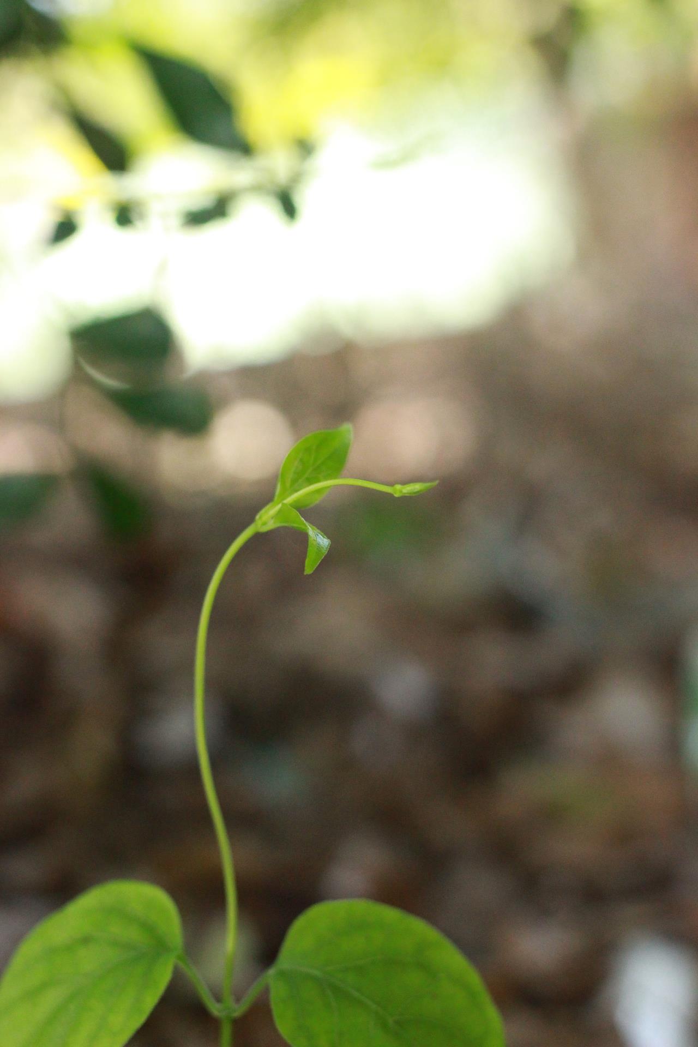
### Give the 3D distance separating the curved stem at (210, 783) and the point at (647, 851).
248mm

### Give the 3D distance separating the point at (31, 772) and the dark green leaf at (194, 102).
234mm

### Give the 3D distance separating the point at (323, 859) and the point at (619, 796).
110mm

